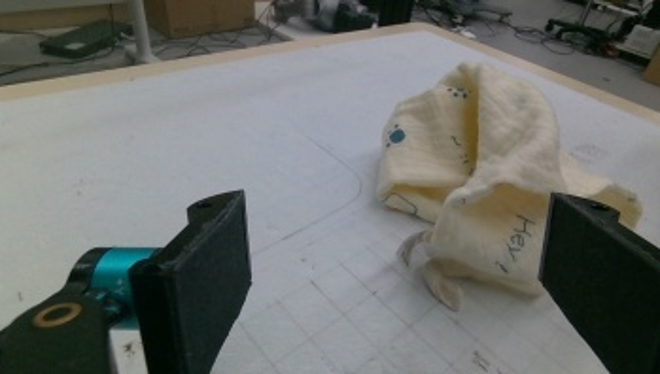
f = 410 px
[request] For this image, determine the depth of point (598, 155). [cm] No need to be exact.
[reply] about 33 cm
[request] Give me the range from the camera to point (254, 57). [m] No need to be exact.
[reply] about 0.42 m
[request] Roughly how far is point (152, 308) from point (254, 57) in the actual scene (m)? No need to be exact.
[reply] about 0.39 m
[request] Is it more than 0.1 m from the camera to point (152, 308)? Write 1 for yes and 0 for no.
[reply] 0
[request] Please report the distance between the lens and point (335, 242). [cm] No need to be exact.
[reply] about 22 cm
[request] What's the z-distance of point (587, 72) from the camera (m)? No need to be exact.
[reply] about 2.56 m
